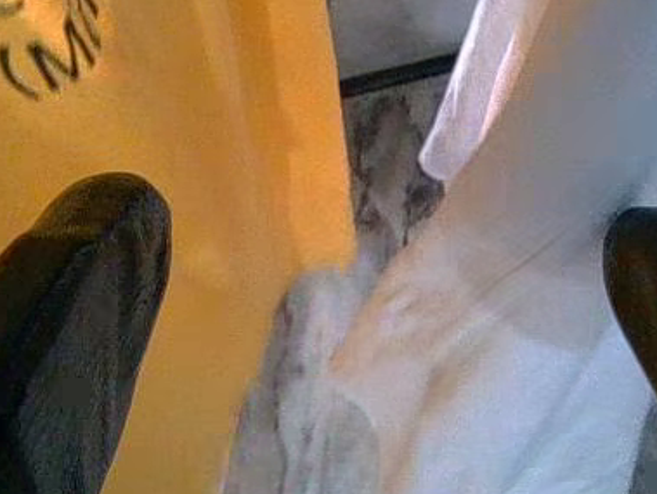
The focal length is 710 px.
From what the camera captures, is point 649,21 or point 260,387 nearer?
point 649,21

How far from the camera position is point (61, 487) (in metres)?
0.072

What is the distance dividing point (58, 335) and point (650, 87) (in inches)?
3.18

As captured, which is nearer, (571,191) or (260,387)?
(571,191)

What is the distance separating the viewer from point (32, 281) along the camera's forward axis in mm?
71

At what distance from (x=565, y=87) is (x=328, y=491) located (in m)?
0.673

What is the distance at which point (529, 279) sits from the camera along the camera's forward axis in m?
0.111

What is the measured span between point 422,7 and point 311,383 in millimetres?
535

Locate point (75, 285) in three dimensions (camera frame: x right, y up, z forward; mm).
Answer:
(-25, -4, 72)

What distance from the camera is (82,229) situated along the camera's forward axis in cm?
8.0

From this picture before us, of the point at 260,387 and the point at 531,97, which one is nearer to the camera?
the point at 531,97

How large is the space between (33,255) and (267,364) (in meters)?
0.710

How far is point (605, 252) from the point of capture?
9.6 centimetres

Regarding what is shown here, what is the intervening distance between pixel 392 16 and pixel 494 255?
898mm

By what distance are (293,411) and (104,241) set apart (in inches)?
27.36

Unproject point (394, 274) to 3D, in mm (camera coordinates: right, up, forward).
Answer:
(15, -6, 155)

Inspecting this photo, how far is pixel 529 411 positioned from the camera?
0.427 ft

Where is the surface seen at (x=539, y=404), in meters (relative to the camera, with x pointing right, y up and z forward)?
(0.038, -0.028, 0.127)

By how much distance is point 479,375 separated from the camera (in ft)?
0.437

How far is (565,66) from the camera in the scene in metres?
0.099

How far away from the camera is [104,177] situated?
9.8 cm
